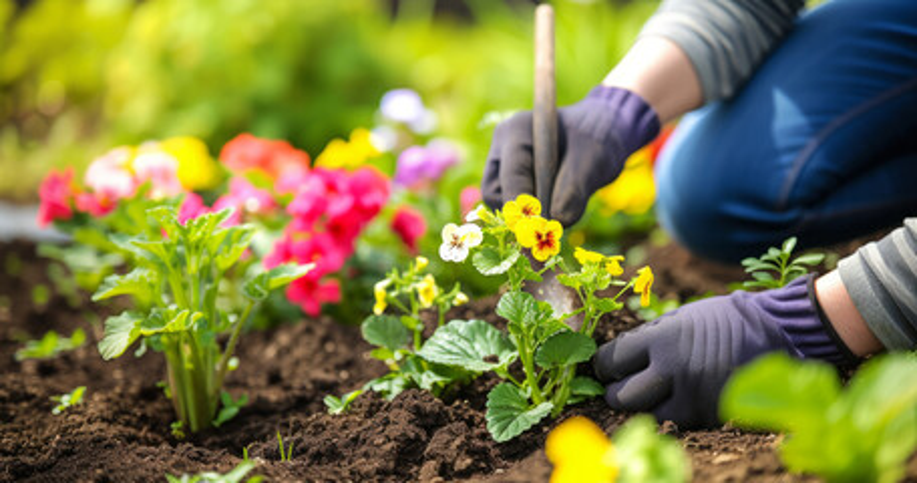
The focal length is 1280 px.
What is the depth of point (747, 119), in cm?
139.1
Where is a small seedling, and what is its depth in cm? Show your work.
Position in the image: (779, 266)
Edge pixels: (743, 284), (823, 254)
Size in pixels = √((823 - 743)² + (284 - 254)²) = 85 px
Real size ≈ 7.3 cm
Distance = focal length · real size / size in pixels = 1280 · 7.3 / 85 = 109.9 cm
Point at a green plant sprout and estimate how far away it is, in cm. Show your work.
Position in the image: (529, 314)
Edge pixels: (527, 196), (529, 427)
Size in pixels = √((529 - 527)² + (427 - 196)²) = 231 px
Real size ≈ 17.6 cm
Distance = focal length · real size / size in pixels = 1280 · 17.6 / 231 = 97.5 cm
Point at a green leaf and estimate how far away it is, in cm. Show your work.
Position in the image: (779, 393)
Edge pixels: (720, 401), (839, 385)
Size in pixels = √((839 - 720)² + (401 - 385)²) = 120 px
Real size ≈ 6.7 cm
Distance = focal length · real size / size in pixels = 1280 · 6.7 / 120 = 71.5 cm
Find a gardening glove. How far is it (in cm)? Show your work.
Position in the image: (712, 351)
Edge pixels: (606, 387), (823, 314)
Size in pixels = √((823 - 606)² + (387 - 314)²) = 229 px
Real size ≈ 17.9 cm
Distance = focal length · real size / size in pixels = 1280 · 17.9 / 229 = 100.1 cm
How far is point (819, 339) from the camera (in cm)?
100.5
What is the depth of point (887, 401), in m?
0.706
